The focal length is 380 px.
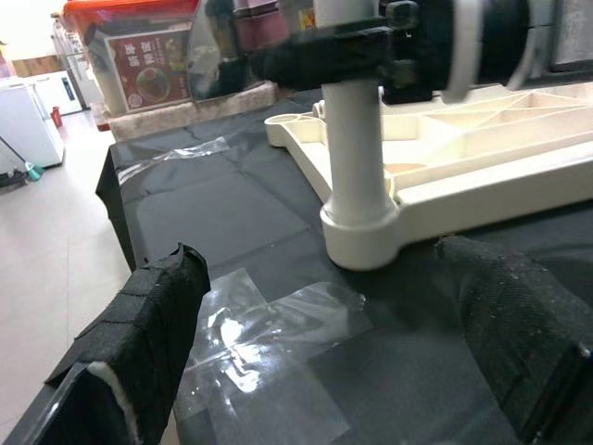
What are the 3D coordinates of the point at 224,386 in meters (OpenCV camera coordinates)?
(-0.039, 0.083, 0.194)

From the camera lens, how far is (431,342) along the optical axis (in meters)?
0.198

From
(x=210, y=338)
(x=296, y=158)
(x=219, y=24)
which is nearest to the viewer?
(x=210, y=338)

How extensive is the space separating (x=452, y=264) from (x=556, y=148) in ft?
0.938

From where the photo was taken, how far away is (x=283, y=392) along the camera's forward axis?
185 millimetres

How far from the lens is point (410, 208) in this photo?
258mm

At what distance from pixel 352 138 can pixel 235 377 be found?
0.145m

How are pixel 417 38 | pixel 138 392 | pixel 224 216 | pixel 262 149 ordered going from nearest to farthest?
pixel 138 392
pixel 417 38
pixel 224 216
pixel 262 149

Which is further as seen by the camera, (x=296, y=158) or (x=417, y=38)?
(x=296, y=158)

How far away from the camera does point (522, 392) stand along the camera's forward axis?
6.8cm

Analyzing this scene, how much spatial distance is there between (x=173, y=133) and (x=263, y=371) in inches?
24.38

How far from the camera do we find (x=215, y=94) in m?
1.065

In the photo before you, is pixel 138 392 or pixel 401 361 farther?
pixel 401 361

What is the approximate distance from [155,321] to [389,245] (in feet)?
0.657

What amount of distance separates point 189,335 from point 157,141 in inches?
25.65

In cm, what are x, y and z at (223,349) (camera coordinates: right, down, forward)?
(-4.4, 7.2, 21.7)

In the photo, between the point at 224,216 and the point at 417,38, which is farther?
the point at 224,216

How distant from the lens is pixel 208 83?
41.14 inches

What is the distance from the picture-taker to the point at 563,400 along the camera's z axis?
6.0cm

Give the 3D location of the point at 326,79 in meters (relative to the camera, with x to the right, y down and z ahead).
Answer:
(0.013, -0.071, 0.186)

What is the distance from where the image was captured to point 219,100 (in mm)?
1073

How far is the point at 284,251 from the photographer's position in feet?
0.977

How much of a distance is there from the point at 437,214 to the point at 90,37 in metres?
1.009
